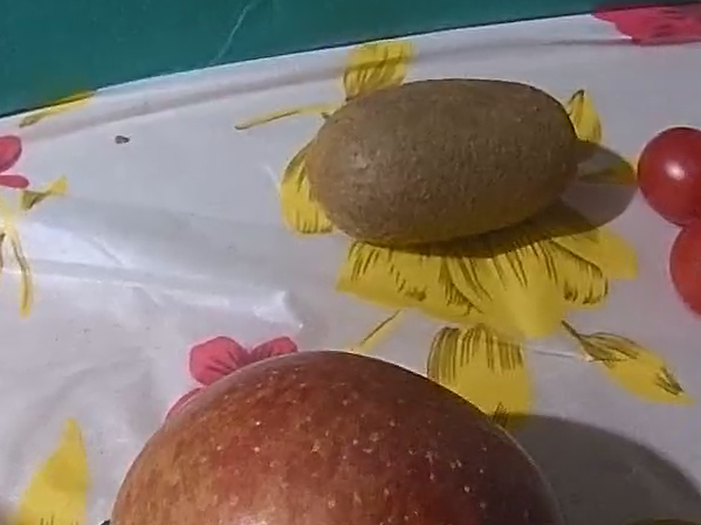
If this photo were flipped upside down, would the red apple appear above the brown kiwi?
yes
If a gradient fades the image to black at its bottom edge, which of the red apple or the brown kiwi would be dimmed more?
the red apple
